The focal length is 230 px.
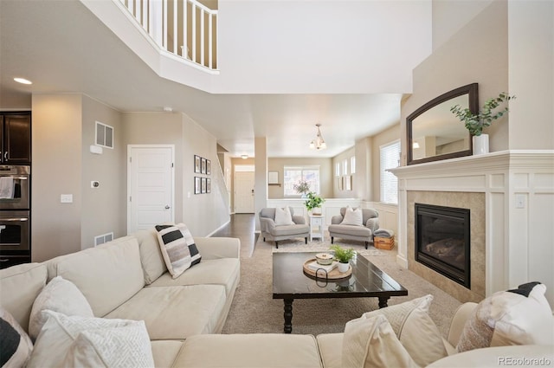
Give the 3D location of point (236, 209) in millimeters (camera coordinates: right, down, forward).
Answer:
(-1927, 1243, 11117)

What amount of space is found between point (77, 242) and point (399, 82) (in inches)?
206

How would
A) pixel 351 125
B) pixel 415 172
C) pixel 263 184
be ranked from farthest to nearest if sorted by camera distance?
1. pixel 263 184
2. pixel 351 125
3. pixel 415 172

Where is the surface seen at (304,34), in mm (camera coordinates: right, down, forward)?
(399, -2189, 3395)

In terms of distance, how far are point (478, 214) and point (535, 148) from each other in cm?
75

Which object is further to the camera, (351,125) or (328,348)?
(351,125)

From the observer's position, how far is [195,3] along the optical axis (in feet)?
10.6

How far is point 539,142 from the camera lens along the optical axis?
2.12 m

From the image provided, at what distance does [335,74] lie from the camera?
134 inches

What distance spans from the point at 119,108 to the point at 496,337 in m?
5.18

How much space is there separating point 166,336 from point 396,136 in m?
5.48

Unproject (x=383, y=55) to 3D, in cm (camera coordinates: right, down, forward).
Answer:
(156, -189, 342)

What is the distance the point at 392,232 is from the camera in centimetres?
477

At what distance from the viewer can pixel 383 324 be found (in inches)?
29.4

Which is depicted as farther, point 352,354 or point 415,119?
point 415,119

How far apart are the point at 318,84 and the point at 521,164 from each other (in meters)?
2.44

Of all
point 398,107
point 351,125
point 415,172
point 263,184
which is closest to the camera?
point 415,172

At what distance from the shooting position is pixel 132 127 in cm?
429

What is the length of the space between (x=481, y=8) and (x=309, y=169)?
808cm

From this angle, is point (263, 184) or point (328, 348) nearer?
point (328, 348)

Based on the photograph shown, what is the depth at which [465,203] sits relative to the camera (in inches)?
100.0

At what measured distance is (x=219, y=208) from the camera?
23.7ft

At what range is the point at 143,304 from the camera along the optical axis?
164cm
